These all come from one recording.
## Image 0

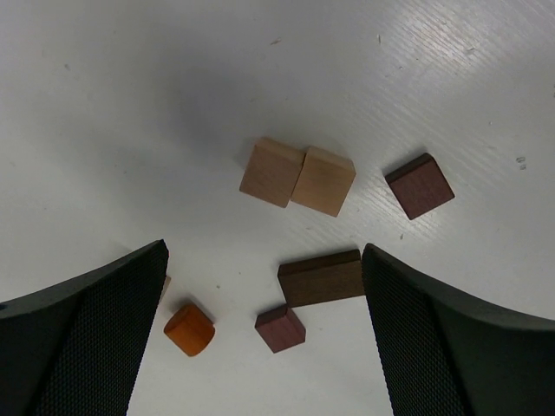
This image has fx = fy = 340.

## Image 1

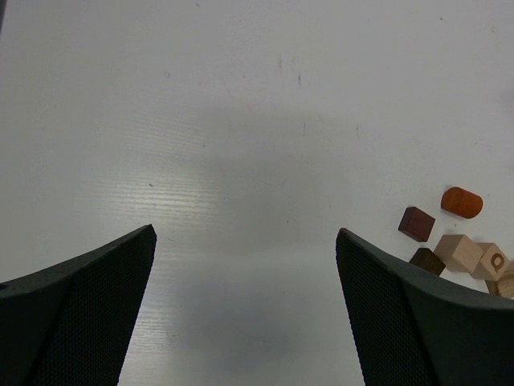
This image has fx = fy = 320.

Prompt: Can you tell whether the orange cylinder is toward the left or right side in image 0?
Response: left

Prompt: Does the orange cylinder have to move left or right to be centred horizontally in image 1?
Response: left

